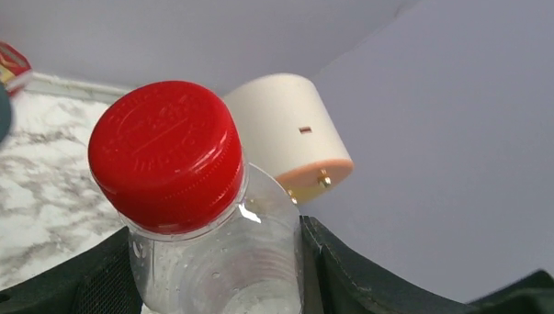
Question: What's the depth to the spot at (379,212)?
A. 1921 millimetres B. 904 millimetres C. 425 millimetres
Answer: B.

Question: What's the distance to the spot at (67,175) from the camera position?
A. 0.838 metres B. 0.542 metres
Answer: B.

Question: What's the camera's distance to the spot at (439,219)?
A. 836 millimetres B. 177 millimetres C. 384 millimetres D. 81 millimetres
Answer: A.

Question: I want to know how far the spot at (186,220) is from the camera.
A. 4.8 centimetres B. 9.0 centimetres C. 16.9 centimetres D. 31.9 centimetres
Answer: B.

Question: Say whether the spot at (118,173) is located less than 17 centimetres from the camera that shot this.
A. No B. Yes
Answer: B.

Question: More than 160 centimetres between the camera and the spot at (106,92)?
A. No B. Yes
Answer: A.

